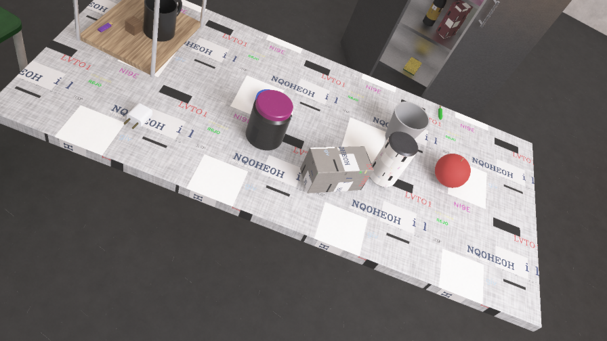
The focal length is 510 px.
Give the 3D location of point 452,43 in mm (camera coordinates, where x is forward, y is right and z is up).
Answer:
(2595, 766, 652)

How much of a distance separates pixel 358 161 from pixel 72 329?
1.110 m

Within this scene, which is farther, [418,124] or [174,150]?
[418,124]

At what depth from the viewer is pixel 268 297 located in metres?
1.812

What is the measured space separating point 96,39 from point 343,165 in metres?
0.619

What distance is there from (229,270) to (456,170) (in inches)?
39.37

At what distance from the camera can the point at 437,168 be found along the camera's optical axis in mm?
1153

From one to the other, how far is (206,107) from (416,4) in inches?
75.12

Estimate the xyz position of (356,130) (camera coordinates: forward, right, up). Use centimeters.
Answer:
(120.4, 12.5, 9.4)

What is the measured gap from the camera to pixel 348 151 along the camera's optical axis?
105.3 cm

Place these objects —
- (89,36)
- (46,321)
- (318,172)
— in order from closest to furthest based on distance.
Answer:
(318,172) < (89,36) < (46,321)

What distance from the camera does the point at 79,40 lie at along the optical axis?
1127 millimetres

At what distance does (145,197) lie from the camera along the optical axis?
1.911 m

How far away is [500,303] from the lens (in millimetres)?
1028

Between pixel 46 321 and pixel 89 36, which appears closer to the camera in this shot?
pixel 89 36

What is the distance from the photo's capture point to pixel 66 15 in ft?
7.702

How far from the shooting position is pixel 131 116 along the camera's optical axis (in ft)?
3.346

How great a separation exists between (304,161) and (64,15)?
6.029ft

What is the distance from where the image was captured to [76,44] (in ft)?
3.671

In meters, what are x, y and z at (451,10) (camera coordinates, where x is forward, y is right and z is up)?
(2.505, 0.733, 0.793)

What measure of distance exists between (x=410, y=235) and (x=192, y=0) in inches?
81.51

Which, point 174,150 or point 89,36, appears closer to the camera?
point 174,150

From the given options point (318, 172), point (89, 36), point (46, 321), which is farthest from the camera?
point (46, 321)
